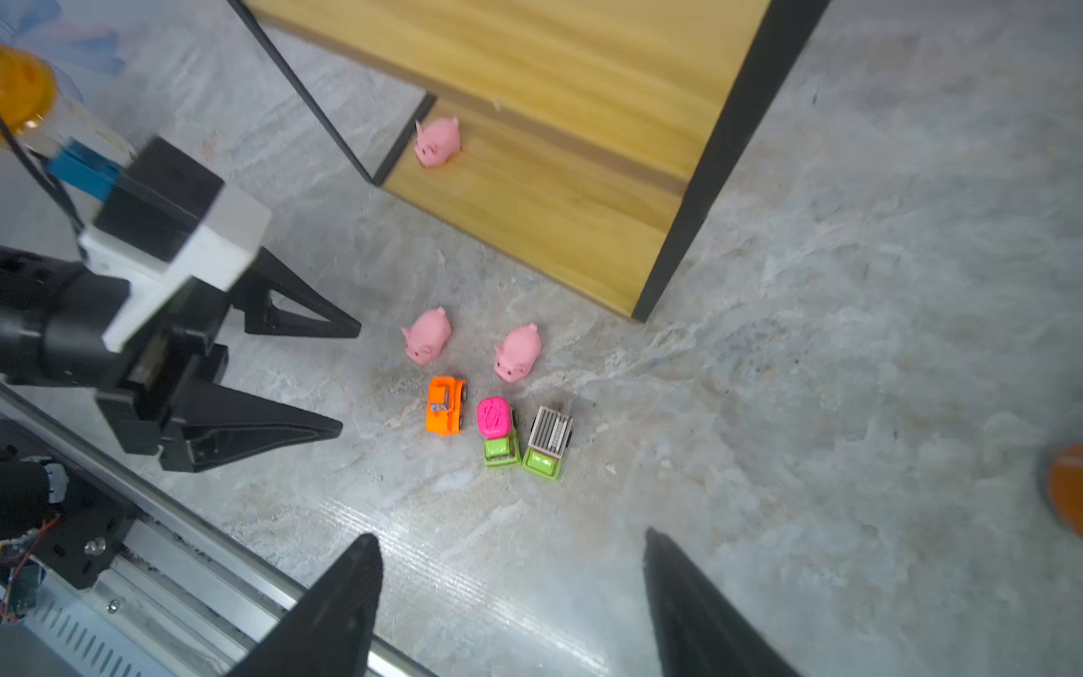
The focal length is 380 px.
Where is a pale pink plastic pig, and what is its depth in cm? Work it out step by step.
Location: (520, 348)
Edges: (497, 374), (538, 333)
Span in pixels = sqrt((538 - 497)^2 + (374 - 333)^2) = 58 px
Physical span ≈ 4.6 cm
Depth = focal length * physical span / span in pixels = 380 * 4.6 / 58 = 30.1 cm
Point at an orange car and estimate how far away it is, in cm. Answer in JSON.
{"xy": [445, 388], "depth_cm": 30.0}
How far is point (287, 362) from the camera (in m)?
0.36
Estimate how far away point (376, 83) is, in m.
0.43
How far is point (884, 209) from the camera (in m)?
0.32
